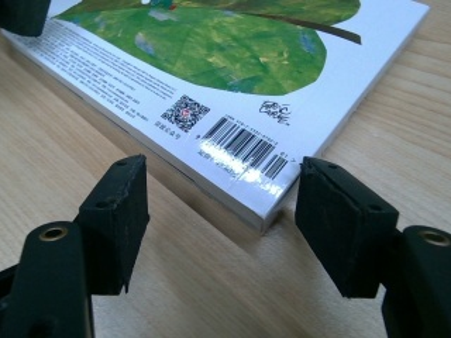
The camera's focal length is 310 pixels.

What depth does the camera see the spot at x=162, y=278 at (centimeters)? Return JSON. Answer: {"value_cm": 10.4}
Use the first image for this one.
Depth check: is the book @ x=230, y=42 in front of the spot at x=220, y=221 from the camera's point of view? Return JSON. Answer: {"value": false}
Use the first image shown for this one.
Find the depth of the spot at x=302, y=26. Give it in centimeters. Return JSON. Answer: {"value_cm": 13.9}
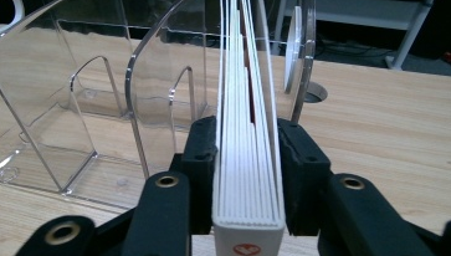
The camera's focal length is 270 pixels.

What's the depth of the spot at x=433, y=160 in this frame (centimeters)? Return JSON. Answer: {"value_cm": 25.2}
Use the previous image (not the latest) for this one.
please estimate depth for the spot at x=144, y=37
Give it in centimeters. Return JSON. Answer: {"value_cm": 14.8}
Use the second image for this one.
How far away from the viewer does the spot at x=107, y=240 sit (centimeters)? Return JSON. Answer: {"value_cm": 6.2}
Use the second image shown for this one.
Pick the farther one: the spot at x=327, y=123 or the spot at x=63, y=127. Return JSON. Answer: {"value": "spot at x=327, y=123"}
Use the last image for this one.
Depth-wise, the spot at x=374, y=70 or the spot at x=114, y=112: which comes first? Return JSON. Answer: {"value": "spot at x=114, y=112"}
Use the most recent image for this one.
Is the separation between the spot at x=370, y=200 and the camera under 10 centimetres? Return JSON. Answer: {"value": true}
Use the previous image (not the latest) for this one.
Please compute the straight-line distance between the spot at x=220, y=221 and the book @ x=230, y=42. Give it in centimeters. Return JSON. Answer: {"value_cm": 7.7}
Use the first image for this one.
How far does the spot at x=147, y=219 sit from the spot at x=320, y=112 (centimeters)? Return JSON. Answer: {"value_cm": 7.1}
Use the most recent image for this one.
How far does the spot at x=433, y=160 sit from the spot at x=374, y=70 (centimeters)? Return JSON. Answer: {"value_cm": 16.8}
